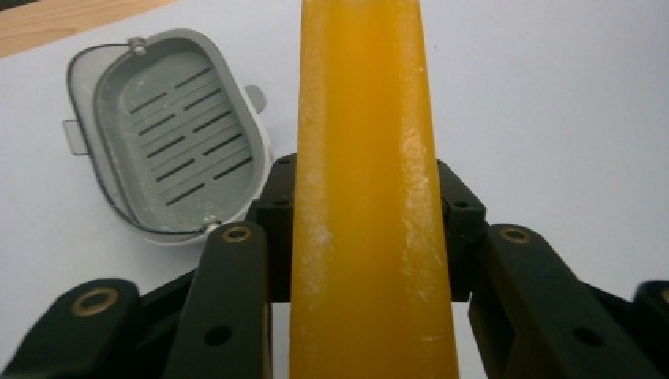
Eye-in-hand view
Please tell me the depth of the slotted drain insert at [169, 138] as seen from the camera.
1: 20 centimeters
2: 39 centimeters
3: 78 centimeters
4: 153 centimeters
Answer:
1: 20 centimeters
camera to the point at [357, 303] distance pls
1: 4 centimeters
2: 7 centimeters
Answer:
2: 7 centimeters
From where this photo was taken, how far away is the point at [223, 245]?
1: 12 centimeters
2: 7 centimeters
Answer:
2: 7 centimeters
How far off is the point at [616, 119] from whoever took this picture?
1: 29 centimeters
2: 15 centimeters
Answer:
1: 29 centimeters
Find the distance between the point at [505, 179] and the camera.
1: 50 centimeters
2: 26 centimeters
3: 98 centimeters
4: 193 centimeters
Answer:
2: 26 centimeters
